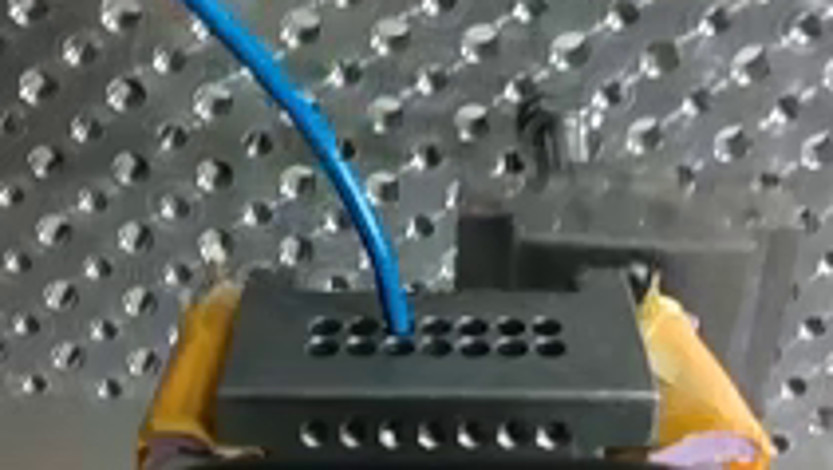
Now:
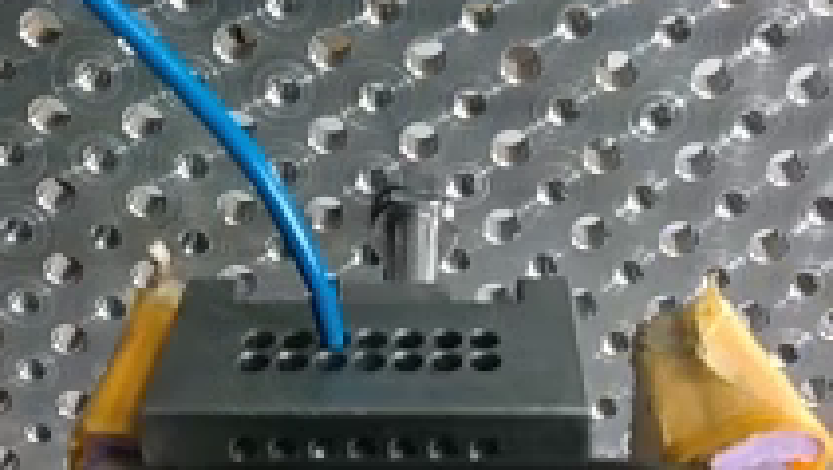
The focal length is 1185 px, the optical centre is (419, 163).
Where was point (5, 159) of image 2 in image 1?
[78, 58]
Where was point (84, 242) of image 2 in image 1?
[150, 141]
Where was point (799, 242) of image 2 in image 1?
out of view
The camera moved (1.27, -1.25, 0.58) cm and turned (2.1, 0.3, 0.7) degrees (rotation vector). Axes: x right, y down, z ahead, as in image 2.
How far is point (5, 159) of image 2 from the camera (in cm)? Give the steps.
In image 1: (78, 58)
Lens distortion: small
Corrected for the turn = (78, 58) rotated by (-2.1, -0.3, -0.7) degrees = (71, 106)
Shift in x = 71 - 5 = 66 px
Pixels from centre = 71 - 419 = -348 px
Depth = (focal length · move right - pixels from centre · move ahead) / shift = (1185 · 1.27 - (-348) · 0.58) / 66 = (1504.95 - (-201.84)) / 66 = 1706.79 / 66 = 25.9 cm
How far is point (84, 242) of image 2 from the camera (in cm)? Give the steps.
In image 1: (150, 141)
Lens distortion: small
Corrected for the turn = (150, 141) rotated by (-2.1, -0.3, -0.7) degrees = (143, 188)
Shift in x = 143 - 84 = 59 px
Pixels from centre = 143 - 419 = -276 px
Depth = (focal length · move right - pixels from centre · move ahead) / shift = (1185 · 1.27 - (-276) · 0.58) / 59 = (1504.95 - (-160.08)) / 59 = 1665.03 / 59 = 28.2 cm
